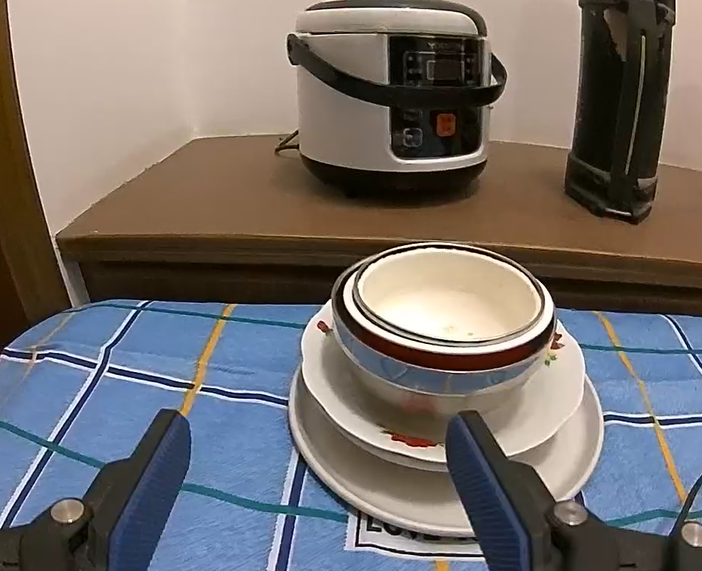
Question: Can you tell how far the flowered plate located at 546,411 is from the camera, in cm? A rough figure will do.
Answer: 24

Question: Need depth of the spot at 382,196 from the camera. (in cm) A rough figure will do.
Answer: 47

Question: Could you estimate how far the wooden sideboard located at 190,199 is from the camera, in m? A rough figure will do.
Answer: 0.48

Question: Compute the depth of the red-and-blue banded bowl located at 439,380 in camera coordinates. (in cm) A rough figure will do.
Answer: 21

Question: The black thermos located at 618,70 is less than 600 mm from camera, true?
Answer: yes

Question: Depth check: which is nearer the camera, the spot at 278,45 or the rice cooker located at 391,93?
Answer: rice cooker located at 391,93

